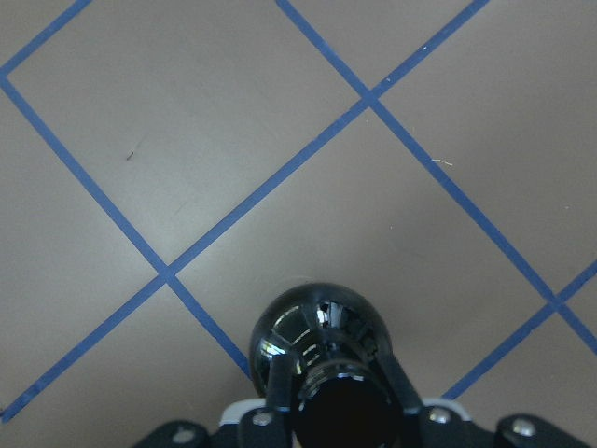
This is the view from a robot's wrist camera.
[request] Need to know the nearer one: the surface at 327,326 or the surface at 259,245.
[reply] surface at 327,326
[request] Need to know the nearer one: the surface at 544,235 or the surface at 541,434.
[reply] surface at 541,434
[request] What is the distance between the camera and the surface at 548,207? Answer in cm. A rough figure will do. Number only.
[reply] 38
[request] Give me the depth of the surface at 353,196. Answer in cm. A rough figure will do. Number only.
[reply] 38
[request] Depth of the surface at 83,58 from the viewer? Answer in cm. A rough figure will do. Number only.
[reply] 39
[request] How far does the surface at 548,207 sit from the surface at 259,245? Answer in cm. A rough figure will do. Number only.
[reply] 25
